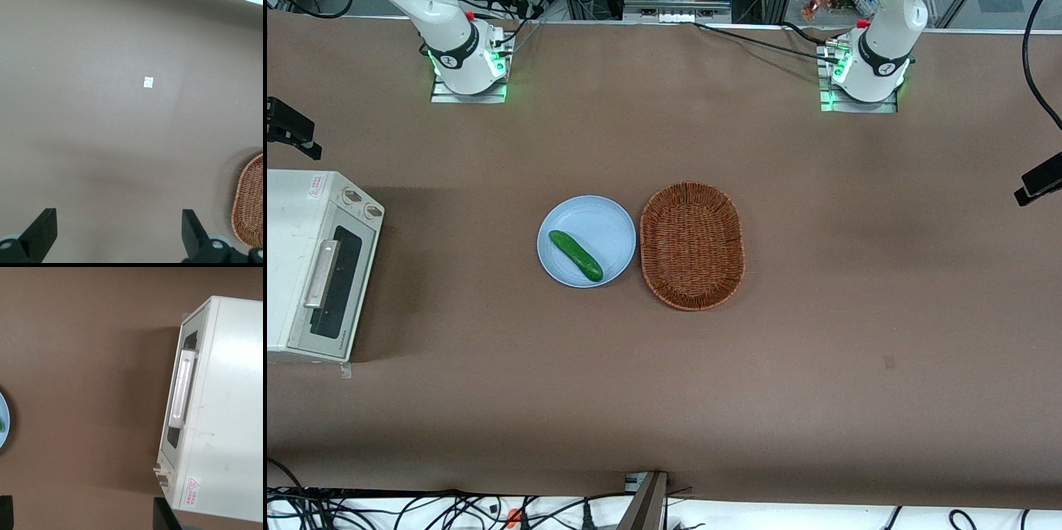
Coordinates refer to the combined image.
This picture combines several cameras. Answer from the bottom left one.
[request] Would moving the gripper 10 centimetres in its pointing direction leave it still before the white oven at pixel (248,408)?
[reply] yes
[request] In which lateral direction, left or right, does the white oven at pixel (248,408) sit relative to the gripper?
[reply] The white oven at pixel (248,408)? right.
